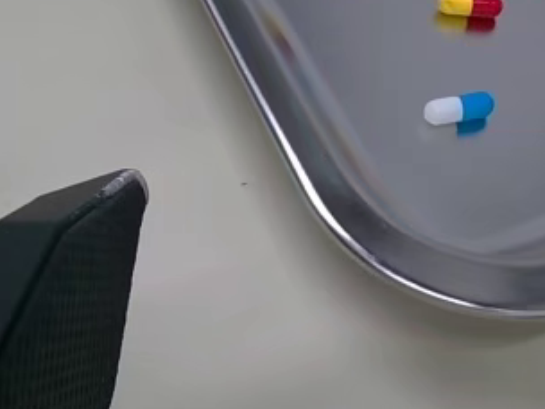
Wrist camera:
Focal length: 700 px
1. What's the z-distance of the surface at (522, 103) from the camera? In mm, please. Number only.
198
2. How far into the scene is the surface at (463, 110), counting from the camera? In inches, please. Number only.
7.3
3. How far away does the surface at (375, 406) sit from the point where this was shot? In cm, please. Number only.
14.7
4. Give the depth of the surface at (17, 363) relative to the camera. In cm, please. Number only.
6.4
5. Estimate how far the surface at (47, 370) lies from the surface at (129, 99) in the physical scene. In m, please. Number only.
0.133
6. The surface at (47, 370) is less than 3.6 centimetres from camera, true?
nope
